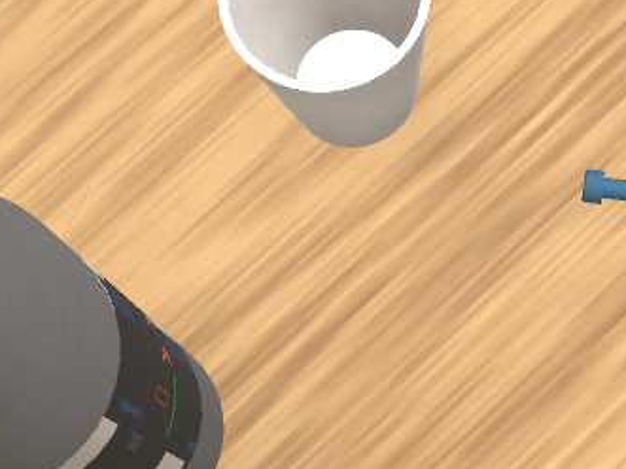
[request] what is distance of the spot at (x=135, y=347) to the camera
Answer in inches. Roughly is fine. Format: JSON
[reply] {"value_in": 18}
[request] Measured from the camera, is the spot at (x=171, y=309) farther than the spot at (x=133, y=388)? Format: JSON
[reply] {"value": true}
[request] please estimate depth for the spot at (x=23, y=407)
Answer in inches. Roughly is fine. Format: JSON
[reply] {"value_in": 15}
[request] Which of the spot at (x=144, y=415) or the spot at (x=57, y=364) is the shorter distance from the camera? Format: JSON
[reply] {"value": "spot at (x=57, y=364)"}
